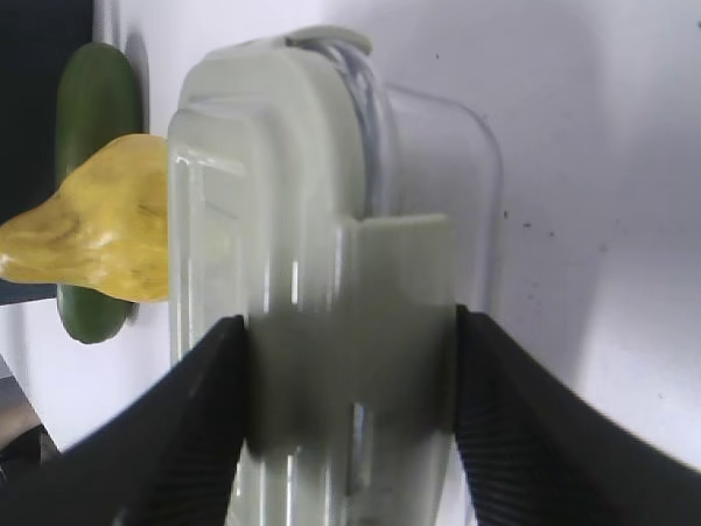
[request] how much deeper in the frame is the spot at (55, 395) than the lunch box at (321, 293)
[mm] Digits only.
[reply] 458
[request] Can you tell how far the spot at (686, 372) is from the camera in mm? Digits only.
[reply] 121
[request] Say the depth of the spot at (103, 14). [mm] Digits only.
[reply] 343
